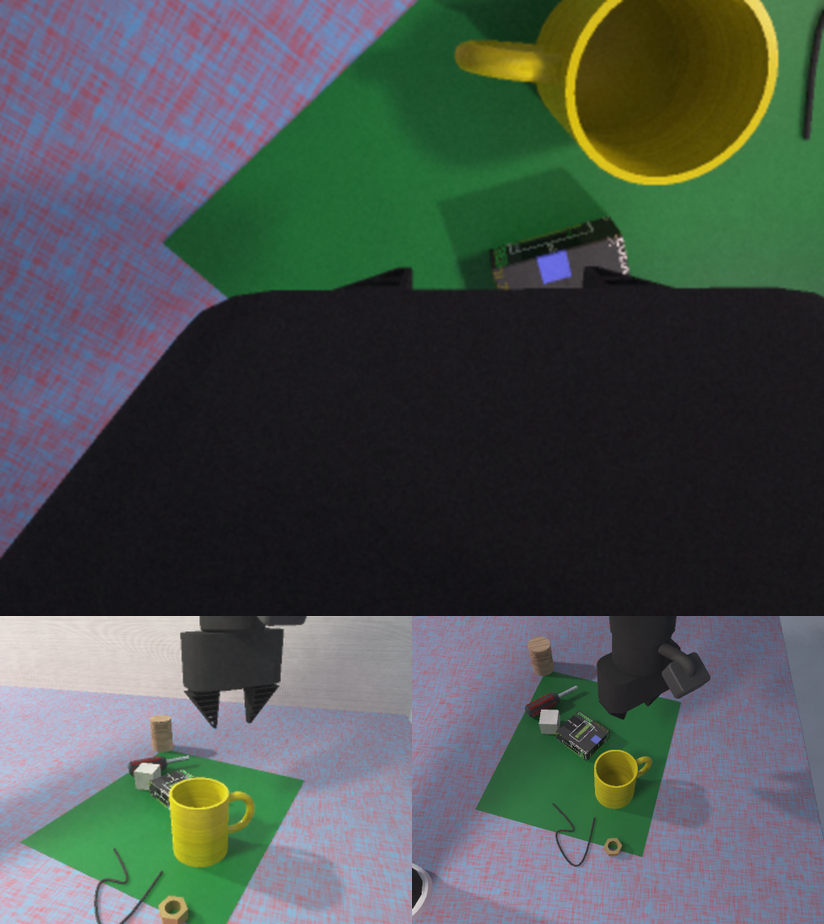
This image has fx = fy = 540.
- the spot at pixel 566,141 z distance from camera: 25.1 cm
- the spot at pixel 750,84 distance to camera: 16.5 cm
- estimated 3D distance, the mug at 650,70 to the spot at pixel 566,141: 5.0 cm
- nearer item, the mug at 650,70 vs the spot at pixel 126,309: the mug at 650,70
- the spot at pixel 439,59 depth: 23.7 cm
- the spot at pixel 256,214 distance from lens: 28.5 cm
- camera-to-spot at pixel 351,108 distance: 25.2 cm
